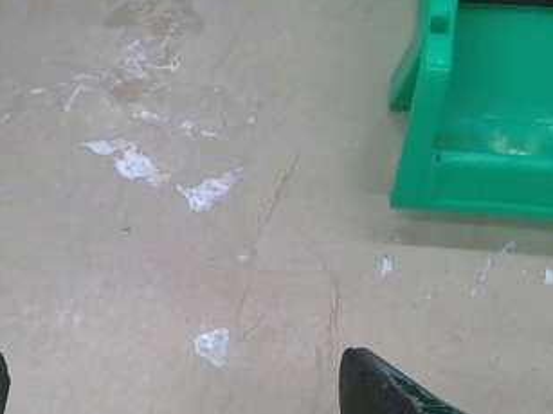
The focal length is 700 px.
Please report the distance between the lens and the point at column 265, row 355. I'd say 30.9 cm.
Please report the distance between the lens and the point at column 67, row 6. I'd say 33.8 cm.
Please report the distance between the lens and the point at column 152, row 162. I'd say 32.4 cm.
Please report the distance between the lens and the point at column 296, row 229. I'd say 32.0 cm.
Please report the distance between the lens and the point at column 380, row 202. I'd say 32.3 cm.
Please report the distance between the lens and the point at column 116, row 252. I'd say 31.6 cm.
